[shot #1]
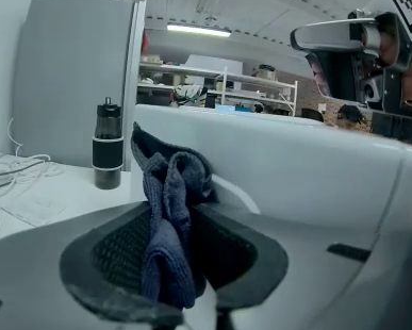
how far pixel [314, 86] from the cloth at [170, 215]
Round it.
6.2 m
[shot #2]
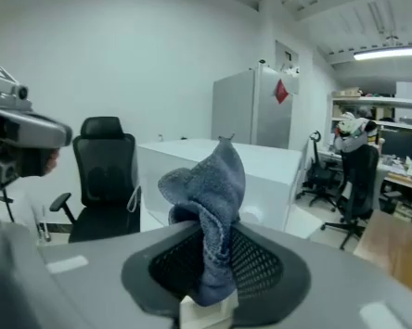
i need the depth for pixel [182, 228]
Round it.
0.1 m
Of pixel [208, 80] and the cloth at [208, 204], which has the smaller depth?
The cloth at [208, 204]
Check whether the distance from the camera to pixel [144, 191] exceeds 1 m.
No
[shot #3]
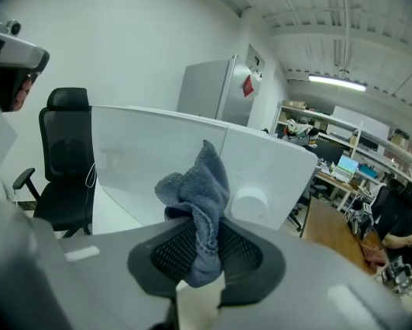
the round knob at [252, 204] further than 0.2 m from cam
No
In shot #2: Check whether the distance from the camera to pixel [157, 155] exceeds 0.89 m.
No
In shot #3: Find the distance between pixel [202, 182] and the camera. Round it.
0.1 m
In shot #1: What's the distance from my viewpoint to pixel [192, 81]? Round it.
3.5 m
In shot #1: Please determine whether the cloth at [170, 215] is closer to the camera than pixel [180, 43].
Yes
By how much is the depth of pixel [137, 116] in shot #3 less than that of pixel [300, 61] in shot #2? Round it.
1.2 m
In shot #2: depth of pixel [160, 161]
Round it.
0.4 m
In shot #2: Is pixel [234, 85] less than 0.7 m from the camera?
No
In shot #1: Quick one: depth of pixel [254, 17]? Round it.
2.3 m
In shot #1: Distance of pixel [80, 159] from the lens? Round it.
0.5 m
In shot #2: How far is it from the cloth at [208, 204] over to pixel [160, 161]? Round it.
0.3 m
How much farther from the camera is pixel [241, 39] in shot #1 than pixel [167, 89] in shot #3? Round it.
2.0 m
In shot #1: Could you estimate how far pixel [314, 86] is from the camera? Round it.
4.6 m
